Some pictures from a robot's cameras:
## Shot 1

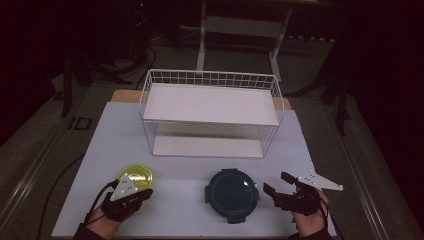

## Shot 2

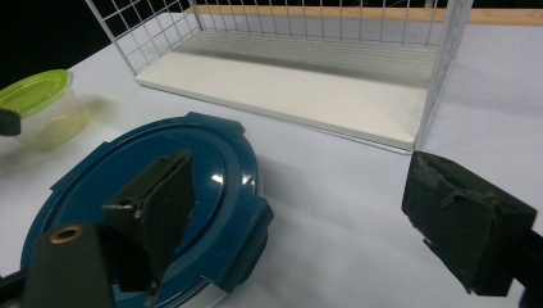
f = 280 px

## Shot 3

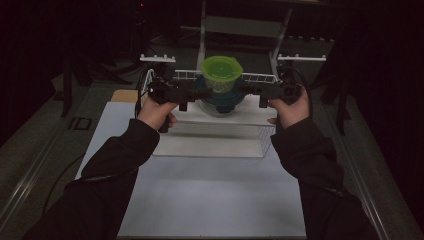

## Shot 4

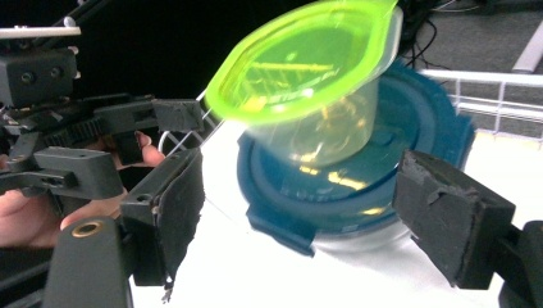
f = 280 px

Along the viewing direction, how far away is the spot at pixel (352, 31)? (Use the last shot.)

about 6.7 inches

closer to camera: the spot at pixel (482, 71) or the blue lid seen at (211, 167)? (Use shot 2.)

the blue lid seen at (211, 167)

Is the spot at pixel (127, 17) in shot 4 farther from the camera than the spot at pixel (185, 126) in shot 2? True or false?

true

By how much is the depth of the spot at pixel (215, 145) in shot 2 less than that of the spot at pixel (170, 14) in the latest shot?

35.4 inches

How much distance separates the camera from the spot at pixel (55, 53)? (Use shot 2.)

about 33.1 inches

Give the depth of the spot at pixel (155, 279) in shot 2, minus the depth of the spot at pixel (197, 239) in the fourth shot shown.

-18.5 inches

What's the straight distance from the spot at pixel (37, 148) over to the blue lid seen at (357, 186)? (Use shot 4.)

about 7.0 inches

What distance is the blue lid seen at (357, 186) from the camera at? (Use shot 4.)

about 6.5 inches

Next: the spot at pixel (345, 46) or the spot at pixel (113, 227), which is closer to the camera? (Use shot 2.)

the spot at pixel (113, 227)

